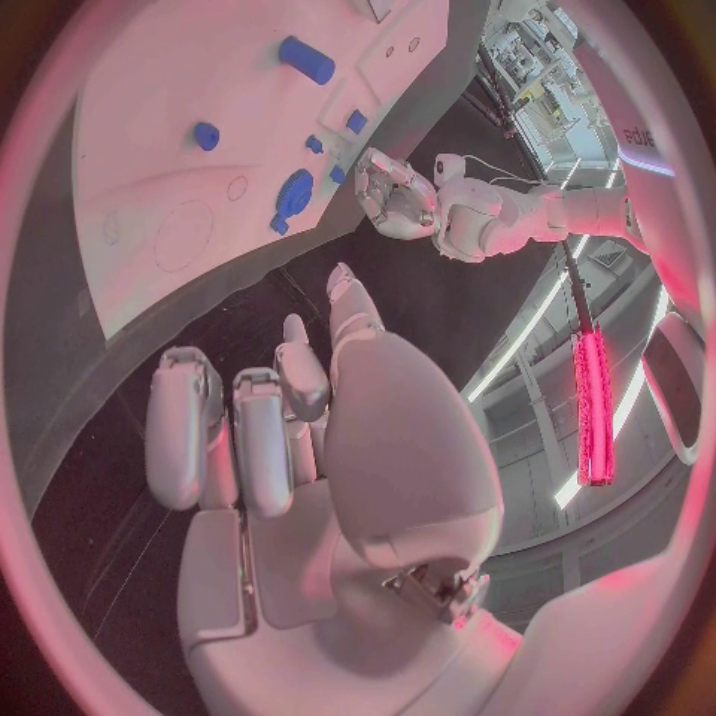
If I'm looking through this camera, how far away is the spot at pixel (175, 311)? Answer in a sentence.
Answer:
The image puts the spot at pixel (175, 311) at a depth of 181 millimetres.
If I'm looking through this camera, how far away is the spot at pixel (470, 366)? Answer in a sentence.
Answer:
The image puts the spot at pixel (470, 366) at a depth of 1201 millimetres.
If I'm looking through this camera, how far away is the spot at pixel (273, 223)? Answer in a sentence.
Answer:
The image puts the spot at pixel (273, 223) at a depth of 242 millimetres.
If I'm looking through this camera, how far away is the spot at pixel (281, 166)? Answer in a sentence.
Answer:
The image puts the spot at pixel (281, 166) at a depth of 176 millimetres.
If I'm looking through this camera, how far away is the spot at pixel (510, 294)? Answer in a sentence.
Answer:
The image puts the spot at pixel (510, 294) at a depth of 1064 millimetres.
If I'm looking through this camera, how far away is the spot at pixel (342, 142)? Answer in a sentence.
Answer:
The image puts the spot at pixel (342, 142) at a depth of 230 millimetres.
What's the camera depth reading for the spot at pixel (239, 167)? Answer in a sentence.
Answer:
In this image, the depth of the spot at pixel (239, 167) is roughly 131 millimetres.
